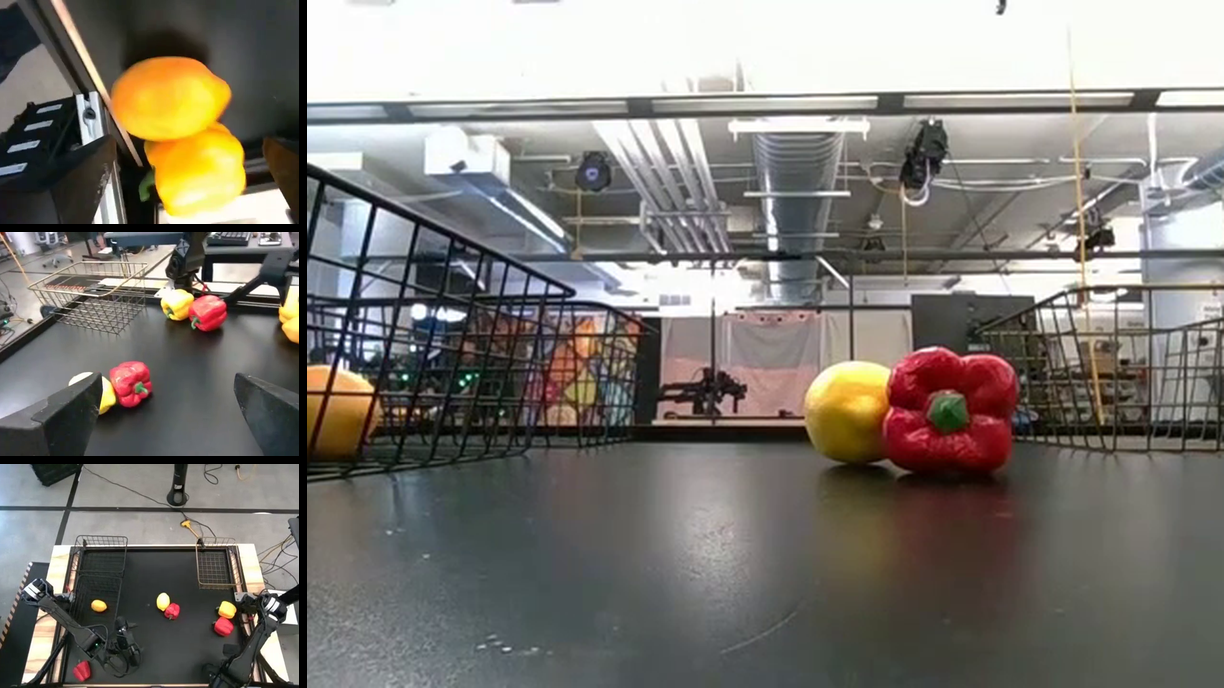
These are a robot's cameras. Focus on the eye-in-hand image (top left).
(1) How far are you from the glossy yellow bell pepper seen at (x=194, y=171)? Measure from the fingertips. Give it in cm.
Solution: 4.2 centimetres
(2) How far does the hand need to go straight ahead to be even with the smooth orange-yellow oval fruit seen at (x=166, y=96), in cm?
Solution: 2.4 centimetres
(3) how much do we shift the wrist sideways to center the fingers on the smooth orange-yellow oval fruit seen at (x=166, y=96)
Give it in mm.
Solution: 17 millimetres to the left
